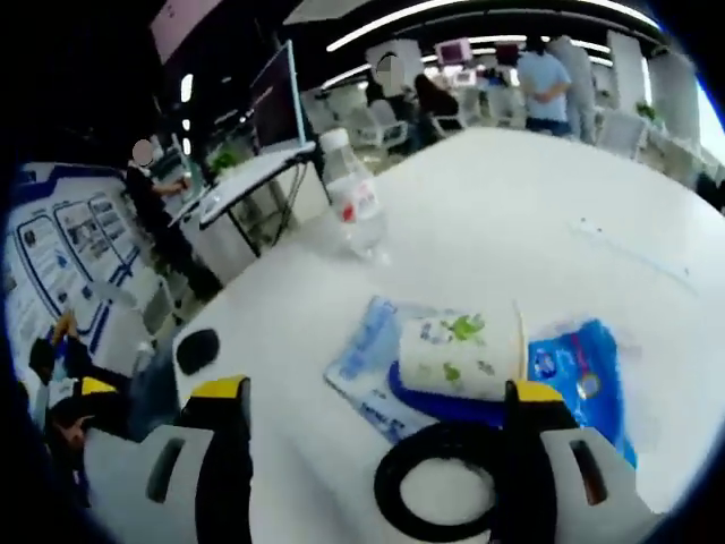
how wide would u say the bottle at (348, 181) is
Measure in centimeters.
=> 5.2
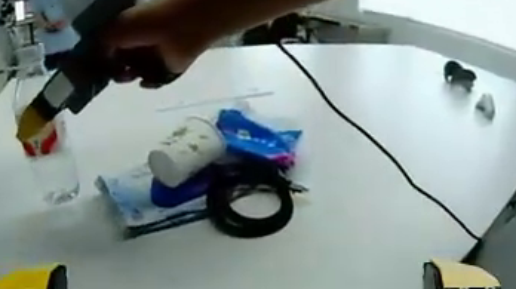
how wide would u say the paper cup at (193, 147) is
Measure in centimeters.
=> 5.6
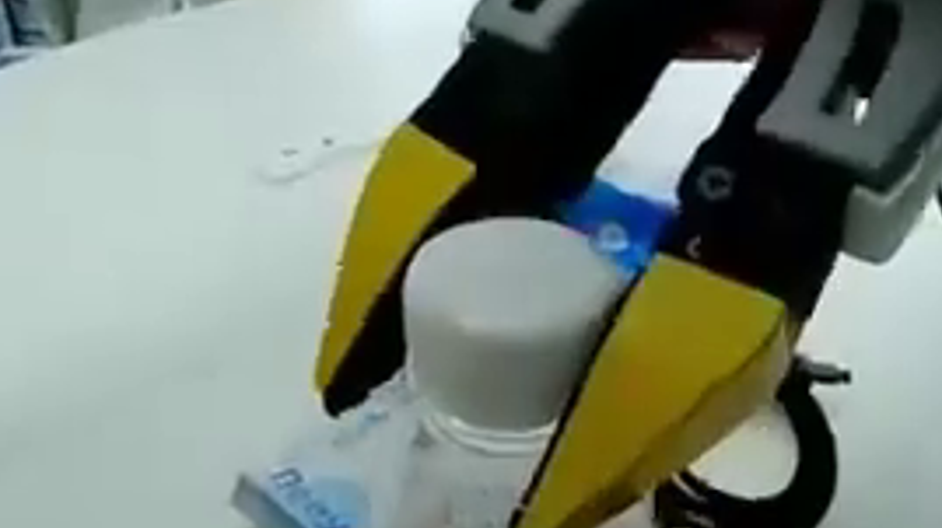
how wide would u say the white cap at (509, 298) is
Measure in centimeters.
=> 2.8
